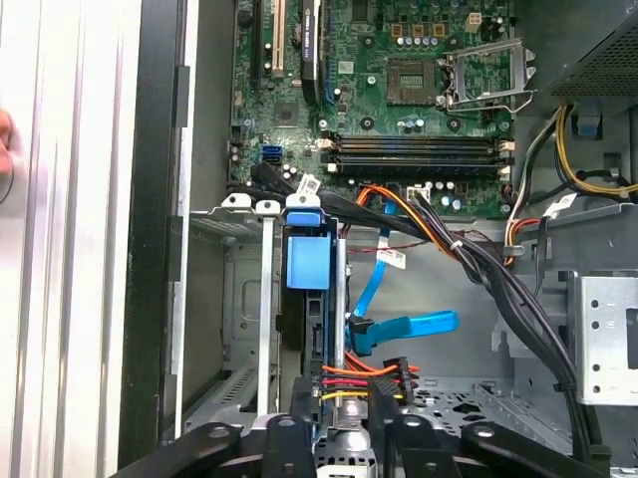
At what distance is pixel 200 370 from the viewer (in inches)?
10.74

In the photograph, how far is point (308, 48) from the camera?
280 millimetres

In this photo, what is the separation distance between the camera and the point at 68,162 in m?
0.38

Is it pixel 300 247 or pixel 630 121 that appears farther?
pixel 630 121

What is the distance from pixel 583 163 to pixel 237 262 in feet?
1.05

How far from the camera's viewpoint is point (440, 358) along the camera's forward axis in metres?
0.35

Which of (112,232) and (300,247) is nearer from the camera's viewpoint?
(300,247)

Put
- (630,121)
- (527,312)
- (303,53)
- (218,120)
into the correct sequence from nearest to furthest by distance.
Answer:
(527,312), (303,53), (218,120), (630,121)

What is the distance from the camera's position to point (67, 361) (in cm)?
36.1

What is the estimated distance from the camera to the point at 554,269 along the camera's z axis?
27.0cm

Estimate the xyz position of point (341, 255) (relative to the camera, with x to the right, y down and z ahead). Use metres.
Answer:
(0.013, 0.006, 0.209)

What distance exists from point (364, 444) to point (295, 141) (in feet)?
0.80

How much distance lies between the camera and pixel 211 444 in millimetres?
98

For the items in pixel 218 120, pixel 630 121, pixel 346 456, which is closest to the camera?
pixel 346 456

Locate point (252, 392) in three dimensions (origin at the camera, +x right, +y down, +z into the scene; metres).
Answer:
(-0.043, 0.099, 0.263)

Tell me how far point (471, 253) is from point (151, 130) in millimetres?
219

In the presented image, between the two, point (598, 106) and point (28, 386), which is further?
point (28, 386)

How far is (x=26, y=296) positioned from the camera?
36.7 cm

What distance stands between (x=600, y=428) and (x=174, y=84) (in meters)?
0.28

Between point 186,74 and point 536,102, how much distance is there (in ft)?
0.92

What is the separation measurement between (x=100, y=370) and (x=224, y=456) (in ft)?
1.06

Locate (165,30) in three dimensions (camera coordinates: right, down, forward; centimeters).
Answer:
(-7.4, -10.5, 19.3)

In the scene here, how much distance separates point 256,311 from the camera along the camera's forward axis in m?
0.35
